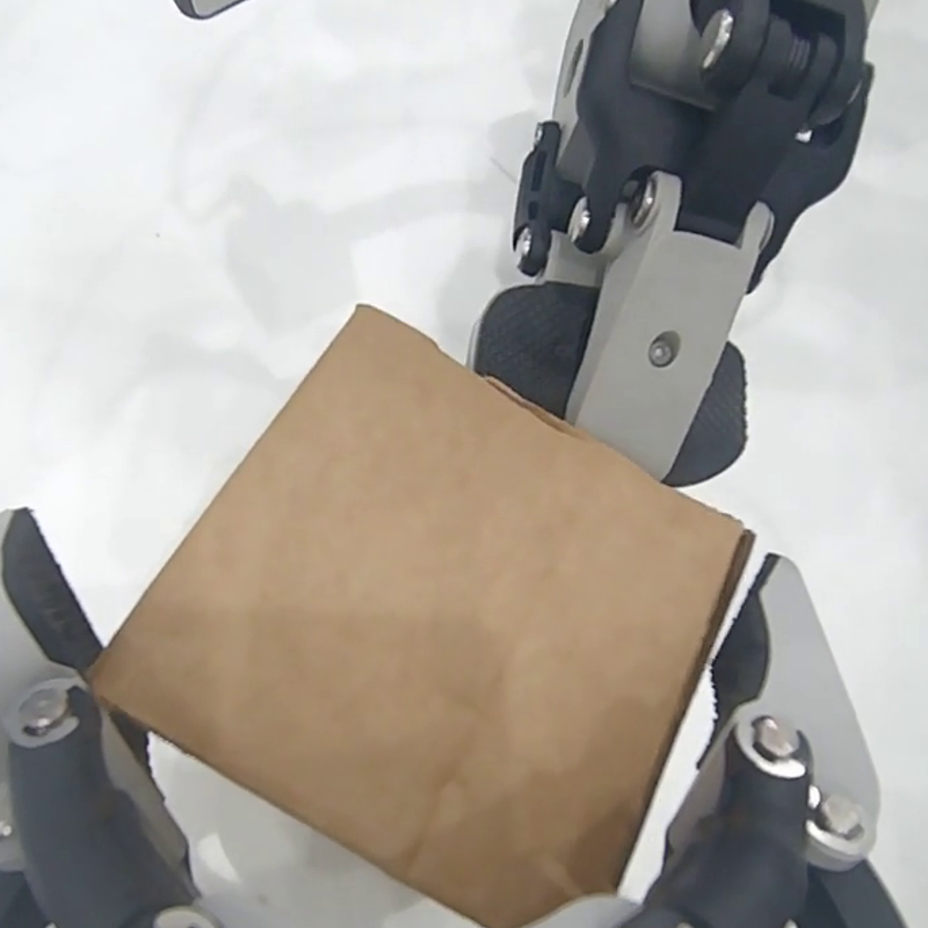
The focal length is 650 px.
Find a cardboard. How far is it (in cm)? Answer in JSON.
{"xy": [437, 623], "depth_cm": 9.7}
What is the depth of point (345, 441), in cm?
10.6
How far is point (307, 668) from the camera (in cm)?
9.1
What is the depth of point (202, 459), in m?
0.187
